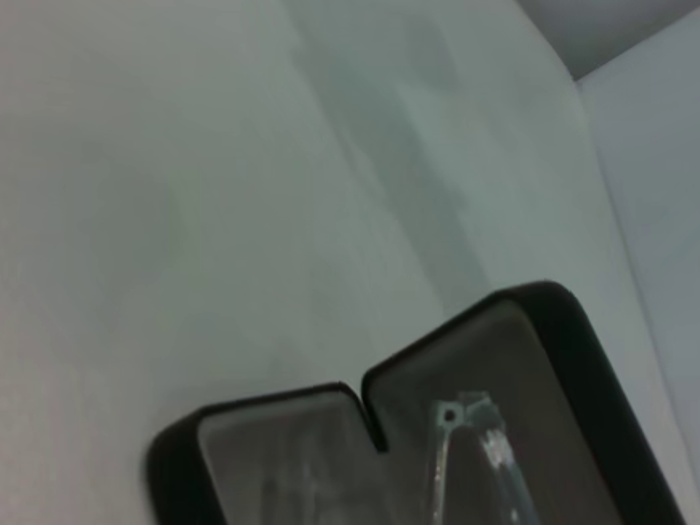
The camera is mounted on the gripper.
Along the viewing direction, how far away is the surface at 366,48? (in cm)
36.4

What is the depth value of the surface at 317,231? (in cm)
27.4

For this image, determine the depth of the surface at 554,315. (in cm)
18.5

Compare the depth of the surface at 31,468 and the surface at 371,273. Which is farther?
surface at 371,273

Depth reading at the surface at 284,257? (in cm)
25.4

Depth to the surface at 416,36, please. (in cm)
41.7

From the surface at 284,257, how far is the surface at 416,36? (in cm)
19.5

